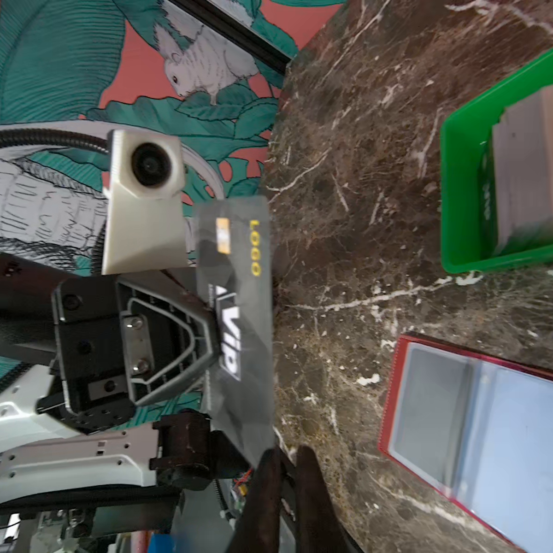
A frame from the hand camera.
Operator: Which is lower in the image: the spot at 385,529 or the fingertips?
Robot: The spot at 385,529
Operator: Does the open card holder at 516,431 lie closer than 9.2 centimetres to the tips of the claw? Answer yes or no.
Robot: No
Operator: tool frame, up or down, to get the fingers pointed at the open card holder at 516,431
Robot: Down
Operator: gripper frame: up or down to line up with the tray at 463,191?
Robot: Up
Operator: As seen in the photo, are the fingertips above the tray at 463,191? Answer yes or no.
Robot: No
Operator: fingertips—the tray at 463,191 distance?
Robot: 25 centimetres
